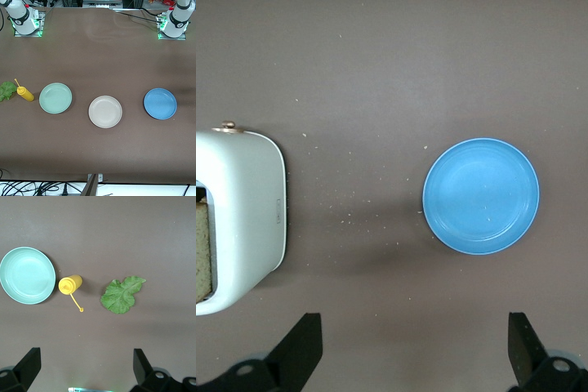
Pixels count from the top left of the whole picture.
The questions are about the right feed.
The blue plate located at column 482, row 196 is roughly 20.0 cm across.
